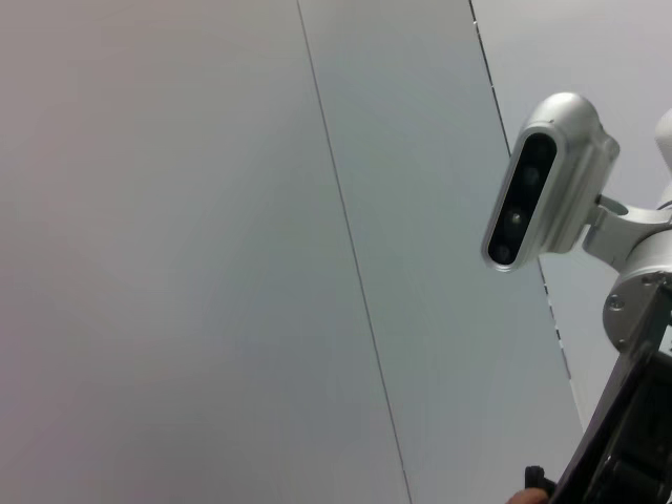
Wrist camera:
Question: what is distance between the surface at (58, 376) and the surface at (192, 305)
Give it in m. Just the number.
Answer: 0.121

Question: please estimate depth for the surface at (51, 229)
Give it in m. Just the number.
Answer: 0.467

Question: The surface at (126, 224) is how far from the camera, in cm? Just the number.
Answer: 50.8

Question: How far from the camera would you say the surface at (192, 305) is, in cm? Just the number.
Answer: 53.2

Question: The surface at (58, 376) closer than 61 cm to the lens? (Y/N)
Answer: Y

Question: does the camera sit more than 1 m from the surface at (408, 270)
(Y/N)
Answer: N

